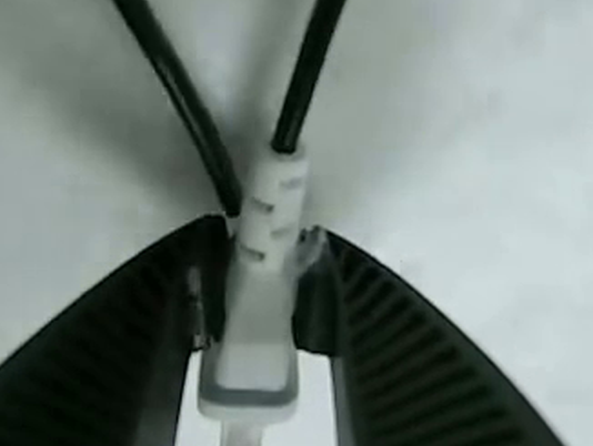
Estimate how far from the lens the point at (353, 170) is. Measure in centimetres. 11.8
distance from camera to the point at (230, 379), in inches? 4.9
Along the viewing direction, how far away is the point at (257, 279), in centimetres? 11.9
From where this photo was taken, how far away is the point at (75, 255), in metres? 0.135
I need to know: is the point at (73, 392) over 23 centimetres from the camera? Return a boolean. False
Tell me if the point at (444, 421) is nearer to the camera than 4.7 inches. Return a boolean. True
